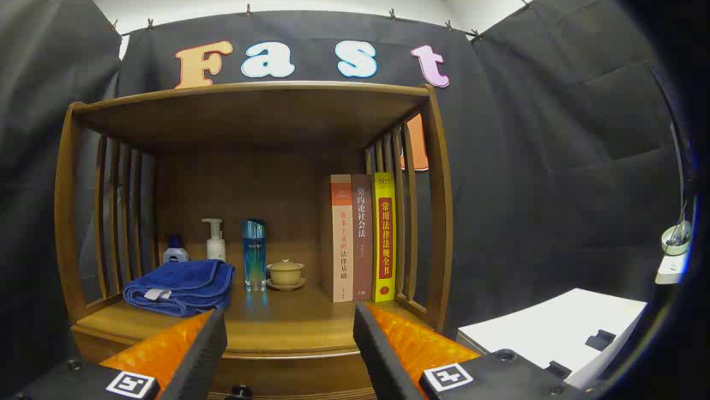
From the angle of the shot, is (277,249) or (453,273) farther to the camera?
(453,273)

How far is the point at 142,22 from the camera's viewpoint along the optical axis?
1018mm

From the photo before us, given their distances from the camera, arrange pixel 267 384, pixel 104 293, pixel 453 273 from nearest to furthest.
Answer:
pixel 267 384, pixel 104 293, pixel 453 273

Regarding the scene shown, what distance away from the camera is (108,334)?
0.239 meters

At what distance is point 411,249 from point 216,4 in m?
1.845

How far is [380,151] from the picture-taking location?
0.603 metres

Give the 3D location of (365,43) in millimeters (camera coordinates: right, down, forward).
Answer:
(105, -894, 1214)

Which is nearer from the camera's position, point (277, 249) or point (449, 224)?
point (449, 224)

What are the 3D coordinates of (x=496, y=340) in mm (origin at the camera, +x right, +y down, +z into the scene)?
(354, 359, 513)

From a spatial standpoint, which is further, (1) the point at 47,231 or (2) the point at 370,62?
(2) the point at 370,62

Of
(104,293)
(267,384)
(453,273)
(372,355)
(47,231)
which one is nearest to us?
(372,355)

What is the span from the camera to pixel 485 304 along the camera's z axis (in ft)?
3.770

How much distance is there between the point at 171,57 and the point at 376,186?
4.471 feet

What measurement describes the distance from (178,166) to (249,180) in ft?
0.644

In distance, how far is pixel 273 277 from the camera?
580 mm

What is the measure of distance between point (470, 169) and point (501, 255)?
47.2 centimetres

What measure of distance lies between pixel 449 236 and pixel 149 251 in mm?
652

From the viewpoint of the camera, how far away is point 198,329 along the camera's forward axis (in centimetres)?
10.4

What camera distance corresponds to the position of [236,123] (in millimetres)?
448

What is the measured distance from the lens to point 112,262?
374 millimetres

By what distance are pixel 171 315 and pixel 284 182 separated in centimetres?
44.3

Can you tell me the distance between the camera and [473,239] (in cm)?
117.2

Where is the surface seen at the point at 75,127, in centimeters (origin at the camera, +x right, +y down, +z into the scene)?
(-42.1, -13.7, 25.6)
